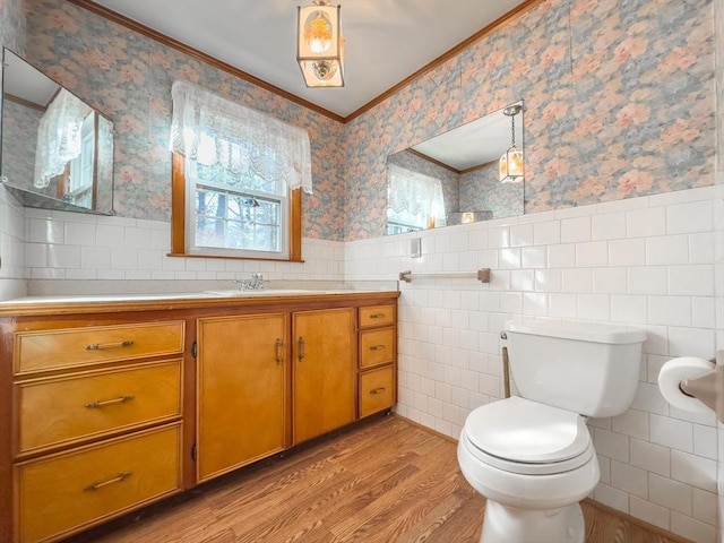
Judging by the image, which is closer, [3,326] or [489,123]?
[3,326]

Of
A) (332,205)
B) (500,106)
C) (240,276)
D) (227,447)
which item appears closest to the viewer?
(227,447)

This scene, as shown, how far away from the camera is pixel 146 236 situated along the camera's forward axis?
179 centimetres

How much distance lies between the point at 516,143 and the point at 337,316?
140 centimetres

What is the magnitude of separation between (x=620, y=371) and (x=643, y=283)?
382 millimetres

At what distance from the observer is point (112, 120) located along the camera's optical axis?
1.69 meters

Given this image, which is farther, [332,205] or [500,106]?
[332,205]

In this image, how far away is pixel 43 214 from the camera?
4.95 ft

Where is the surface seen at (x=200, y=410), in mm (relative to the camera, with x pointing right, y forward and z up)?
(-721, 1374, -620)

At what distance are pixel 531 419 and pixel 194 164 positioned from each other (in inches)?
90.2

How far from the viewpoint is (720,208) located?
0.73 metres

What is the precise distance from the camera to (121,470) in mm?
1193

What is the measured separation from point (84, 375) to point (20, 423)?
7.9 inches

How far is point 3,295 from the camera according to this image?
45.9 inches

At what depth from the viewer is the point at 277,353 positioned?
64.1 inches

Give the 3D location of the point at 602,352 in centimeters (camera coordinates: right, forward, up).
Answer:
(91, 116, -31)

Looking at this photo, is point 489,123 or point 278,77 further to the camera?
point 278,77

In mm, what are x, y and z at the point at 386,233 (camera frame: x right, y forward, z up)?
(188, 2373, 293)

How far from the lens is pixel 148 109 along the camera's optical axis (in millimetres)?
1811

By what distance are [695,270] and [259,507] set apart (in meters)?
2.00

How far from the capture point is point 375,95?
243cm

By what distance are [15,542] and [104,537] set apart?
10.8 inches

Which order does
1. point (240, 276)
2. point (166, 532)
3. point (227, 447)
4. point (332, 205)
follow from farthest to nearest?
point (332, 205)
point (240, 276)
point (227, 447)
point (166, 532)
